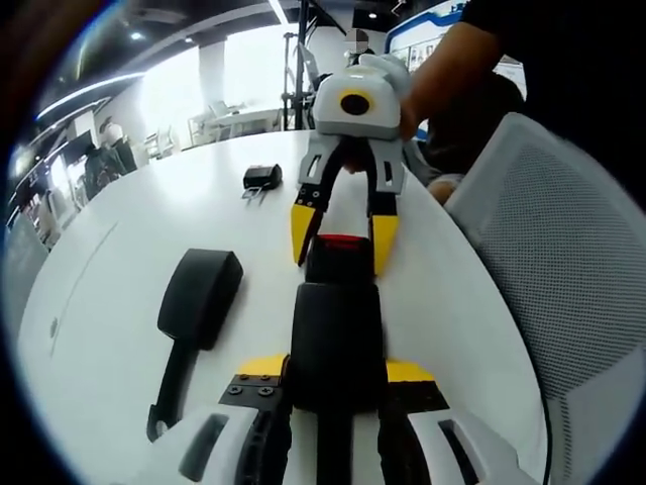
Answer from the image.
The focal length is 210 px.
Pixel [294, 367] is at a depth of 3.7 inches.
From the lens, pixel [418, 368] is about 3.4 inches away.
A string stretched from pixel [294, 367] to pixel [199, 98] would measure 186.1 inches.
Pixel [169, 340] is at a depth of 4.7 inches.
In terms of distance to the camera, between pixel [282, 391] and pixel [201, 100] the larger belongs to pixel [201, 100].
Measured from the camera, pixel [375, 251] is 6.5 inches away.
